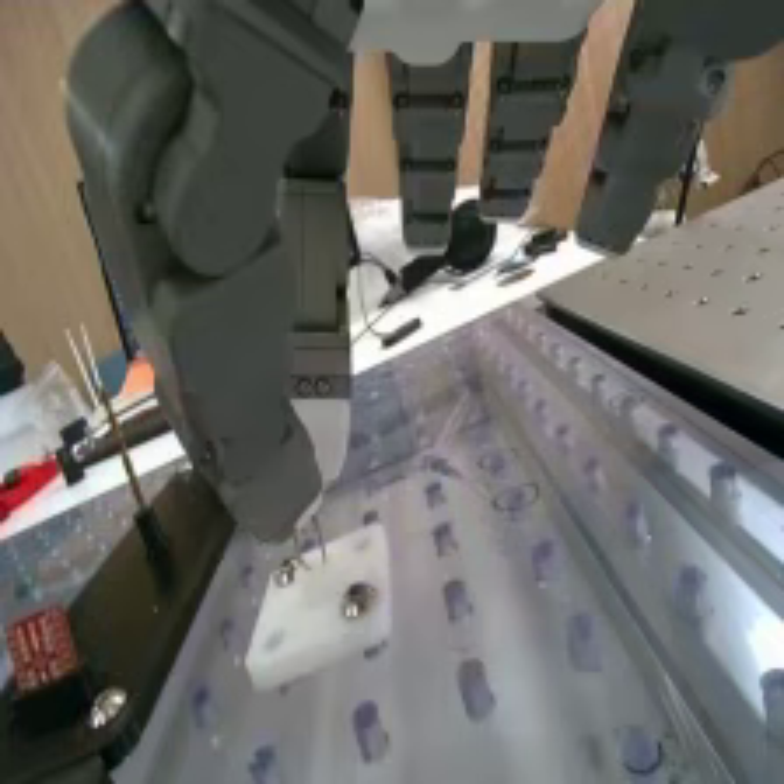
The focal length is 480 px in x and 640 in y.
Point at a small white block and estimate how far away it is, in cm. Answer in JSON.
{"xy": [299, 631], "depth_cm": 12.9}
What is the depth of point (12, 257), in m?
2.63
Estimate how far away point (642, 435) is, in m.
0.15
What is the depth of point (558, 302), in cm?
31.1
